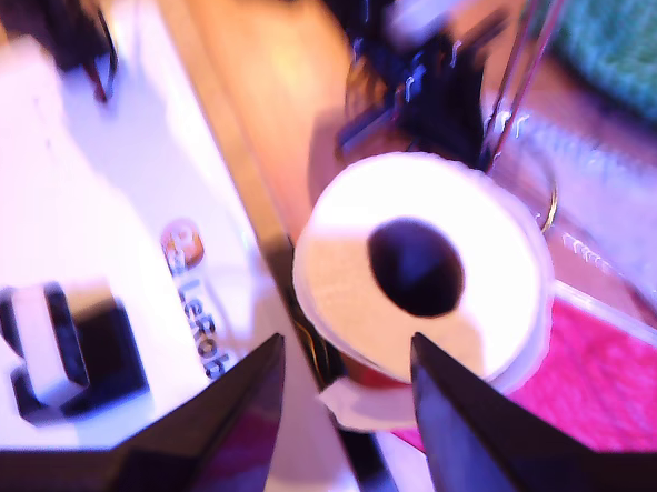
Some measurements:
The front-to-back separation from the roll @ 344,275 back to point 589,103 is 23.5 centimeters.
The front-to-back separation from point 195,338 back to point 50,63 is 10.0 centimeters.
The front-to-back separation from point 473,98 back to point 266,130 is 10.0 centimeters.
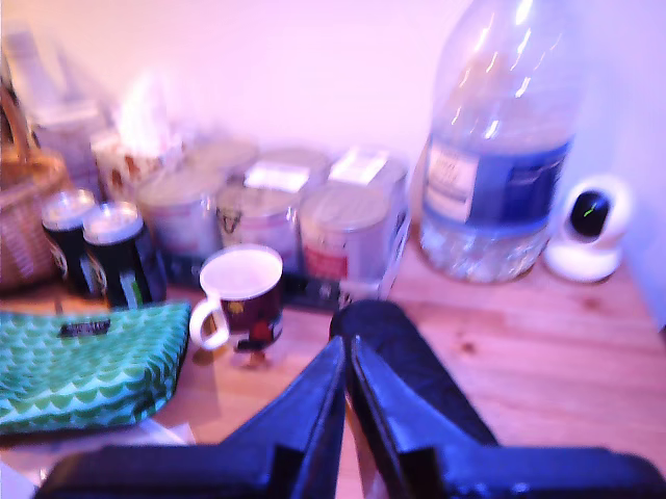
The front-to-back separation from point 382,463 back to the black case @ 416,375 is 31.9 centimeters.
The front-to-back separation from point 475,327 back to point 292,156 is 10.2 centimeters.
